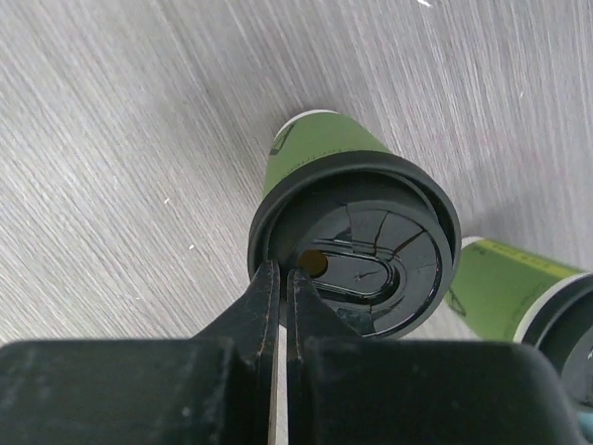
Operator: distance from camera to point column 547, row 191? Round it. Write numbers in words.
Robot: thirty-three centimetres
Operator: distance from camera to point column 274, row 29? Round it. Write numbers in words.
Robot: twenty-three centimetres
Operator: distance from camera to point column 523, row 17? Round it. Write numbers in words.
Robot: twenty-seven centimetres
Operator: distance from camera to point column 334, row 346? Round it. Write numbers in words.
Robot: three centimetres
Operator: distance from camera to point column 224, row 174? Round it. Write numbers in words.
Robot: twenty-five centimetres
